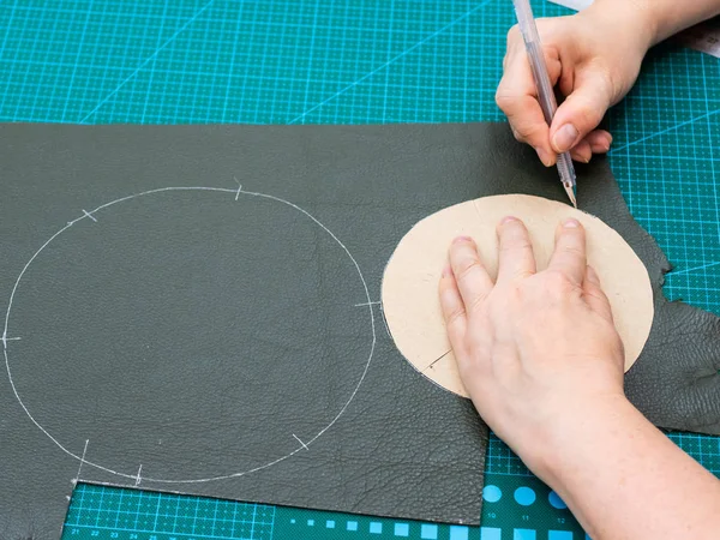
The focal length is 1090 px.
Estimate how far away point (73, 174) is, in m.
0.723
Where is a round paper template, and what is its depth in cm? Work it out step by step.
Position in the image: (481, 226)
Opposite edges: (383, 288), (640, 262)
Span in pixels = sqrt((640 - 383)**2 + (288 - 262)**2) = 258 px
Physical span ~ 16.0 cm
Depth = focal length * physical span / span in pixels = 1090 * 16.0 / 258 = 67.6 cm
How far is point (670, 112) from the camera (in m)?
0.751
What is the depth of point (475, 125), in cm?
73.3
